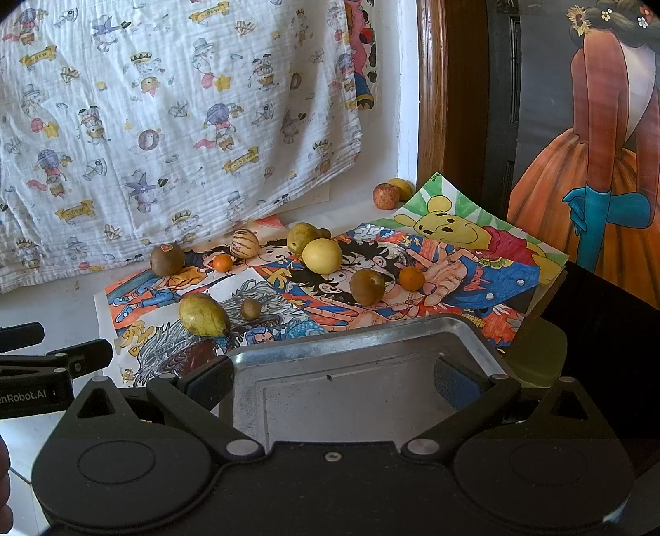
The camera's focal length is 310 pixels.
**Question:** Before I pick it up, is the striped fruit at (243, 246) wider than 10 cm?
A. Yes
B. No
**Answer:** B

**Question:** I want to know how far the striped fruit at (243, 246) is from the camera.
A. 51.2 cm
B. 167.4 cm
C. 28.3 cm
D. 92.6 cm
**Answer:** A

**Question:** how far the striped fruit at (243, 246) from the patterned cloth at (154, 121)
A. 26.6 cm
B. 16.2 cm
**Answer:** A

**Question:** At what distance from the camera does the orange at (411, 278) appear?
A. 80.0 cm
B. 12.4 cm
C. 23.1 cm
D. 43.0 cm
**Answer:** D

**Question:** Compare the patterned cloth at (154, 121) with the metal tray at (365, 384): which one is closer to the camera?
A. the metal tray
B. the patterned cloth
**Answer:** A

